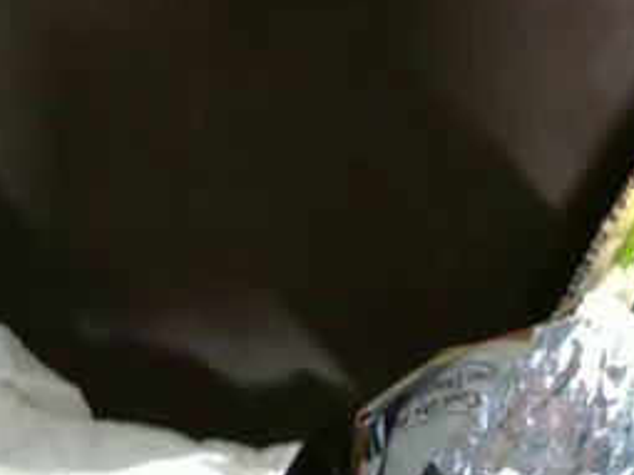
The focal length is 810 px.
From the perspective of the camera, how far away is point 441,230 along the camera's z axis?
13.9 centimetres

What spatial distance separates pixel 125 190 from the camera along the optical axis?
0.439ft

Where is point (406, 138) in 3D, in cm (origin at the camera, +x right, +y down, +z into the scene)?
(1.5, -1.7, 13.8)

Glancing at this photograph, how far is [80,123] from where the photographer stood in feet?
0.43

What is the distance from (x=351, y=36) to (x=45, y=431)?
7.8 cm

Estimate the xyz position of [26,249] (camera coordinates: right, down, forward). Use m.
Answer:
(-0.047, 0.002, 0.133)

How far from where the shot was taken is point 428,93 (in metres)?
0.14

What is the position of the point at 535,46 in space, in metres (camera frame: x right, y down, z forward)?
(0.039, -0.034, 0.139)

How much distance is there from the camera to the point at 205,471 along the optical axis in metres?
0.12

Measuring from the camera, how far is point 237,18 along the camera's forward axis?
0.13m

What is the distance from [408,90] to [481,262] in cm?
3.2

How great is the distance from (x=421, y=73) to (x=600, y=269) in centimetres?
4.4

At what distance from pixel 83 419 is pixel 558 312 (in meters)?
0.07

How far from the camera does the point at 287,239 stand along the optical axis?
0.14m

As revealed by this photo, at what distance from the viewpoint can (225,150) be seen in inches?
5.32

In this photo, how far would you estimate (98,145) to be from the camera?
0.13m
